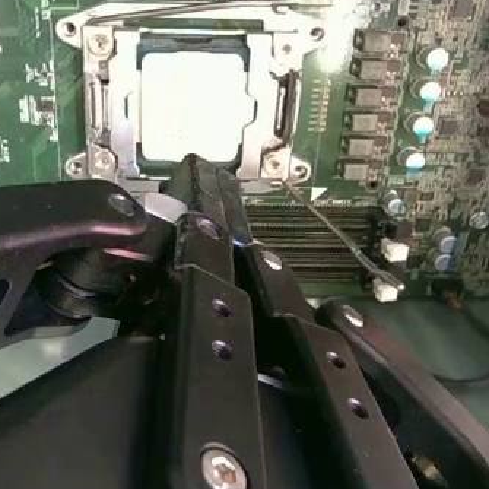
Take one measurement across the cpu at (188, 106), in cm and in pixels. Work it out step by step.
Physical size: about 4.5 cm
Opposite edges: (139, 106), (253, 106)
Size in the image = 253 - 139 = 114 px
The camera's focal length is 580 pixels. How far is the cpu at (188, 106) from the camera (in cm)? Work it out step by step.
Depth = focal length * physical size / size in the image = 580 * 4.5 / 114 = 22.9 cm
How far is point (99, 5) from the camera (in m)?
0.217
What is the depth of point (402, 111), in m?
0.235
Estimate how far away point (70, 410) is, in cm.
7.0
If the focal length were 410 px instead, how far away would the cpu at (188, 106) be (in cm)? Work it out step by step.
Depth = focal length * physical size / size in the image = 410 * 4.5 / 114 = 16.2 cm
